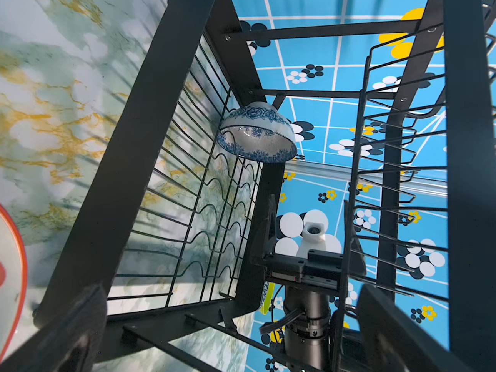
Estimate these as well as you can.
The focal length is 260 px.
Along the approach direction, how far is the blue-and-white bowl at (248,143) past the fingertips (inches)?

12.7 inches.

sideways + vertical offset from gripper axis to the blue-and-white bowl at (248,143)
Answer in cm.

Right by 3.7 centimeters; down by 9.1 centimeters.

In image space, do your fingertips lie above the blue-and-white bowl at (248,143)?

No.

